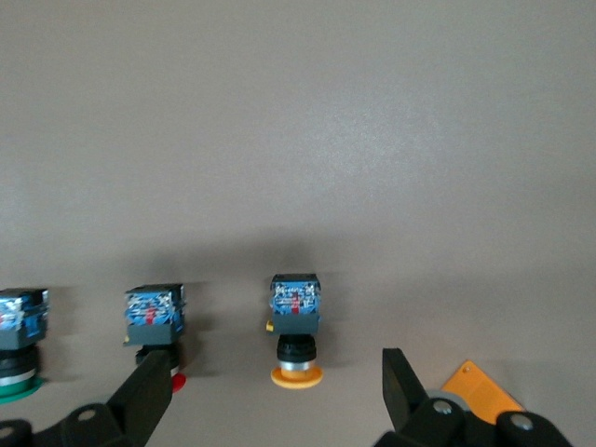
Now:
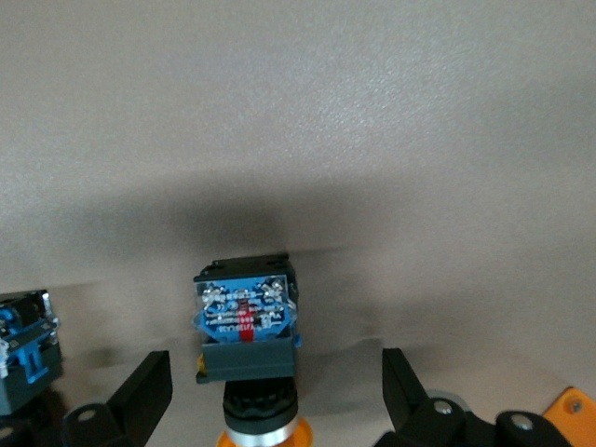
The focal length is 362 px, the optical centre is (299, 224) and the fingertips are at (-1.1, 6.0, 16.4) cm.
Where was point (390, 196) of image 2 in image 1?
[372, 246]
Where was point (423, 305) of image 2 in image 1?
[387, 306]
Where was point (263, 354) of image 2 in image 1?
[302, 321]
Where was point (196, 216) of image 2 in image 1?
[268, 250]
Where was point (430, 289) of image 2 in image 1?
[391, 298]
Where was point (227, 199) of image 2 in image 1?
[285, 242]
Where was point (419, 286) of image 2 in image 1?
[385, 296]
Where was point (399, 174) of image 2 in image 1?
[377, 235]
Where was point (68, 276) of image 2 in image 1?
[194, 277]
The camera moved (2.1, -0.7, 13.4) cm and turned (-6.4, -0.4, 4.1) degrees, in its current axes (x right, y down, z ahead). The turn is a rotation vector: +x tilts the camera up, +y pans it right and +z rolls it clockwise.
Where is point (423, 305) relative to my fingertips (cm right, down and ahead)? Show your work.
Same point in image 1: (387, 306)
Lens distortion: small
With the camera's turn undone = (387, 306) rotated by (6.4, 0.4, -4.1) degrees = (392, 258)
Parallax in y = 258 - 305 = -47 px
Pixels from centre = 258 - 224 = 34 px
Depth = (focal length * move down - pixels from centre * move ahead) / parallax = (362 * (-0.7) - 34 * 13.4) / (-47) = (-253.4 - 455.6) / (-47) = -709 / (-47) = 15.1 cm
Right of the camera = (x - centre x) * depth / focal length = (423 - 299) * 15.1 / 362 = 5.2 cm
Down from the camera = (y - centre y) * depth / focal length = (305 - 224) * 15.1 / 362 = 3.4 cm
Offset = (right, down, depth) - fingertips = (5.2, 3.4, 15.1) - (-1.1, 6.0, 16.4) = (6.3, -2.6, -1.3) cm
Is that point where the fingertips would close? no
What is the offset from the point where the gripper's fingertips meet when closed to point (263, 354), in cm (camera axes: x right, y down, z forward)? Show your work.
Same point in image 1: (302, 321)
Lens distortion: small
With the camera's turn undone = (302, 321) rotated by (6.4, 0.4, -4.1) degrees = (310, 278)
Parallax in y = 278 - 354 = -76 px
Pixels from centre = 278 - 224 = 54 px
Depth = (focal length * move down - pixels from centre * move ahead) / parallax = (362 * (-0.7) - 54 * 13.4) / (-76) = (-253.4 - 723.6) / (-76) = -977 / (-76) = 12.9 cm
Right of the camera = (x - centre x) * depth / focal length = (263 - 299) * 12.9 / 362 = -1.3 cm
Down from the camera = (y - centre y) * depth / focal length = (354 - 224) * 12.9 / 362 = 4.6 cm
Offset = (right, down, depth) - fingertips = (-1.3, 4.6, 12.9) - (-1.1, 6.0, 16.4) = (-0.2, -1.4, -3.5) cm
Is that point where the fingertips would close? maybe
